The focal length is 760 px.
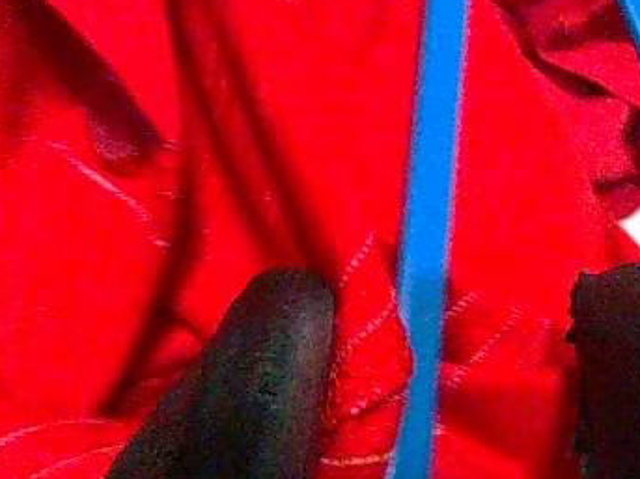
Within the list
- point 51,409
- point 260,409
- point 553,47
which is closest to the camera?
point 260,409

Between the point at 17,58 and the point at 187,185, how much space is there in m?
0.030

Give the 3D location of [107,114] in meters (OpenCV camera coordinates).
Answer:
(-0.031, -0.018, 0.114)

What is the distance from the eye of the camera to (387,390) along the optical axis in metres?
0.095

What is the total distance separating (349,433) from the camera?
0.092m

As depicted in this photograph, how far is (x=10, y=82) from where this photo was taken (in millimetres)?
112

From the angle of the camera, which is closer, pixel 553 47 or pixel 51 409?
pixel 51 409

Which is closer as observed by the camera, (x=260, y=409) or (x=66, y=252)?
(x=260, y=409)

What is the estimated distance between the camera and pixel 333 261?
0.331 ft

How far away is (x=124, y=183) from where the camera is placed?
11.4 centimetres

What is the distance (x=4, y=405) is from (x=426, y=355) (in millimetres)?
52

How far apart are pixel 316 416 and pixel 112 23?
0.218 ft

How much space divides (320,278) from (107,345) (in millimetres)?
32

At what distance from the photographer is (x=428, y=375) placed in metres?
0.096

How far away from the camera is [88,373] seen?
0.338 ft

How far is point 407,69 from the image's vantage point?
0.382 ft

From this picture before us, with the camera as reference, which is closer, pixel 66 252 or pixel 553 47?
pixel 66 252

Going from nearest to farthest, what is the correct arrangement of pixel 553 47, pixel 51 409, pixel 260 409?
pixel 260 409
pixel 51 409
pixel 553 47

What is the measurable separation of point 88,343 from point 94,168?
26 mm

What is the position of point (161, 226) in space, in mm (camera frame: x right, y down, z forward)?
(-23, -2, 114)

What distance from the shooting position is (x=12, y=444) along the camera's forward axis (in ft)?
0.301

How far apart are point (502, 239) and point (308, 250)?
29 mm

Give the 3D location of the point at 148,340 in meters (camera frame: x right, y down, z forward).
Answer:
(-0.024, 0.014, 0.109)
